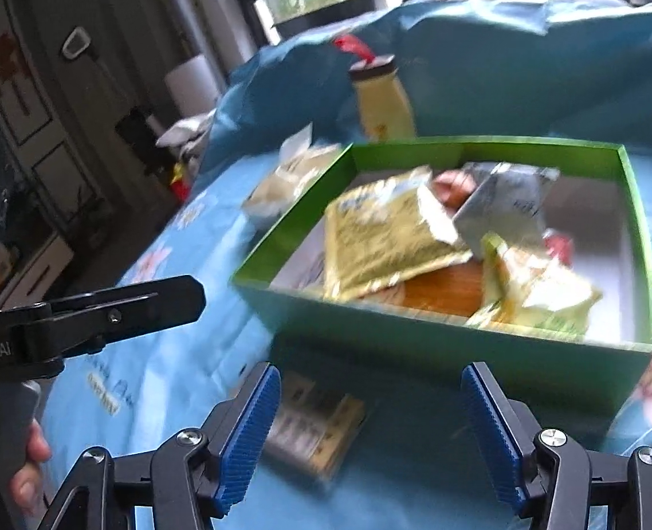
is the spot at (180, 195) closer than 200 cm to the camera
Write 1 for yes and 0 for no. 1
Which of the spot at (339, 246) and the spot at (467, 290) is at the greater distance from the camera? spot at (339, 246)
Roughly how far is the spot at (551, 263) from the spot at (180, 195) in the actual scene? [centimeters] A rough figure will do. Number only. 107
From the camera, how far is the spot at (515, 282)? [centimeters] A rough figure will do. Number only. 16
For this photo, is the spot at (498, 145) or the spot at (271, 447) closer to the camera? spot at (271, 447)
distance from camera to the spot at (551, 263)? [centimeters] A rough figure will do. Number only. 17
